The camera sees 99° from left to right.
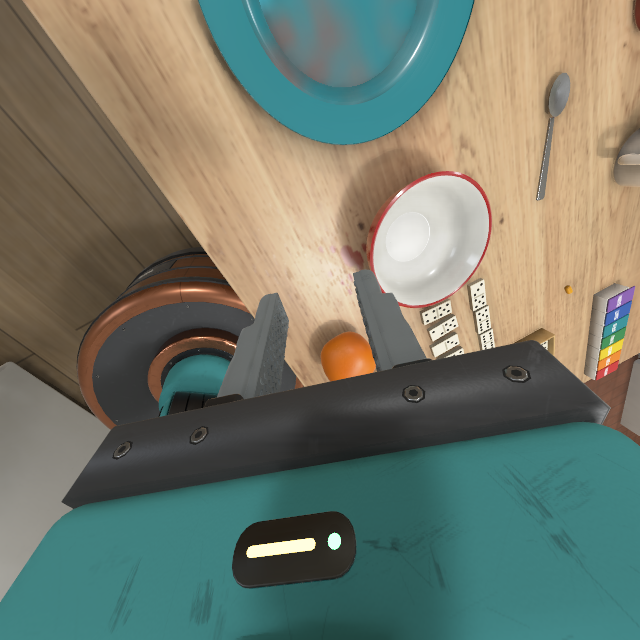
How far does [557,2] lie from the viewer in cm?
27.4

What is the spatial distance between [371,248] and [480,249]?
0.142m

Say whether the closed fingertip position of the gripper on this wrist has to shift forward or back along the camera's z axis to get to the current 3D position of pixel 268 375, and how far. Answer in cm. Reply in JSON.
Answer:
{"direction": "back", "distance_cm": 4.6}

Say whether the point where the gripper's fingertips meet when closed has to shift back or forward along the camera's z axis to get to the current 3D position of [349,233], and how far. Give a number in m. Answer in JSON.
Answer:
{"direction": "forward", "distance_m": 0.180}

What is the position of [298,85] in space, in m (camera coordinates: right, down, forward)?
(-0.019, -0.210, 0.243)

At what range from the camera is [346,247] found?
0.339 m

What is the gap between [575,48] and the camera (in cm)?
29.8

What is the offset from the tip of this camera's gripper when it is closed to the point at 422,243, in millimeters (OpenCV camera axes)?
(134, -87, 202)

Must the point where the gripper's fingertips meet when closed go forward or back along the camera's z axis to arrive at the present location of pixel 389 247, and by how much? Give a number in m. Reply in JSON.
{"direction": "forward", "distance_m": 0.193}

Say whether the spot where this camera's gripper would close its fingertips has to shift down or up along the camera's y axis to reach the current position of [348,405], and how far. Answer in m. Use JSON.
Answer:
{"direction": "down", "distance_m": 0.031}

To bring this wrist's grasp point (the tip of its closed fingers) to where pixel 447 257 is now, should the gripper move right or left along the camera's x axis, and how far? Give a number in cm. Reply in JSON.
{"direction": "right", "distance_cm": 16.7}

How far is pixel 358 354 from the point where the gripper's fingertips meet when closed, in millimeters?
208

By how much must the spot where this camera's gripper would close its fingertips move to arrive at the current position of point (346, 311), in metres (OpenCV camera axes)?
(0.038, 0.001, 0.230)

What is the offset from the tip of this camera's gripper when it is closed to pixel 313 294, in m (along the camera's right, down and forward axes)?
(-0.008, -0.021, 0.206)

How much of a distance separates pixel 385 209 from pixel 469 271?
0.143m

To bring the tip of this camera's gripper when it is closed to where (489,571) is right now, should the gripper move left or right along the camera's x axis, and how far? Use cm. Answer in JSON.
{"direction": "right", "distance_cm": 2.1}

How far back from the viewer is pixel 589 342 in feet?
1.808

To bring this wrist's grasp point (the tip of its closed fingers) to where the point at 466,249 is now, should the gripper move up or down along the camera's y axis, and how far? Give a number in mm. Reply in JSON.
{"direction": "up", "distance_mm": 75}

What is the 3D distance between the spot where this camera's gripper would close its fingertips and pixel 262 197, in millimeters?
193

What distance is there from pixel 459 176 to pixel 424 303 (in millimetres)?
139
